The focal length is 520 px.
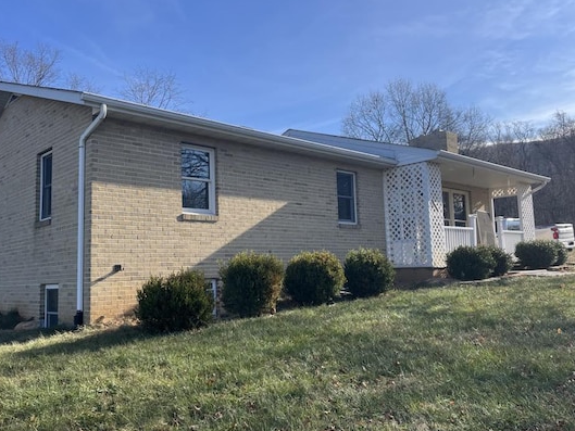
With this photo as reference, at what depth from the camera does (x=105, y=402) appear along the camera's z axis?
4.74 meters

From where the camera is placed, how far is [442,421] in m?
3.89

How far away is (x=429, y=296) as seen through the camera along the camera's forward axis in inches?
381

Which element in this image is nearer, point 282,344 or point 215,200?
point 282,344

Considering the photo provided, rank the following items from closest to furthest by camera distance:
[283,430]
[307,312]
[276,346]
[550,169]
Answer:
[283,430], [276,346], [307,312], [550,169]

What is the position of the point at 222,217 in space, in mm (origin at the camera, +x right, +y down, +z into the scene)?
(-1362, 44, 10912)

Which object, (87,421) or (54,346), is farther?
(54,346)

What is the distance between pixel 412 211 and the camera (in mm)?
14172

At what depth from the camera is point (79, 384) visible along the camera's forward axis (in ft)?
17.2

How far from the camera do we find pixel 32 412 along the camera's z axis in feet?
14.9

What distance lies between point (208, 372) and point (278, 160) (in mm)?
7431

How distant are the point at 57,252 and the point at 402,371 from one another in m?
7.50

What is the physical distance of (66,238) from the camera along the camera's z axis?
977 centimetres

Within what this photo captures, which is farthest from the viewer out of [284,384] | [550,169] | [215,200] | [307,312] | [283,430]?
[550,169]

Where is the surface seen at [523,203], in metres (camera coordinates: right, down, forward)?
(8.51, -0.43, 19.02)

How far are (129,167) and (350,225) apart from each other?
6.27 meters

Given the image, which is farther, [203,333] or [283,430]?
[203,333]

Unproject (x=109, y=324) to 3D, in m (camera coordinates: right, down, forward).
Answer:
(-3.05, 1.86, 8.94)

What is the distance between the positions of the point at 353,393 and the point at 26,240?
9322mm

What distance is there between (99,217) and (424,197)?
331 inches

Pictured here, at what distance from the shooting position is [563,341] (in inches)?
234

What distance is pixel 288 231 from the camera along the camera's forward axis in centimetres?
1228

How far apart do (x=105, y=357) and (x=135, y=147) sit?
14.9 ft
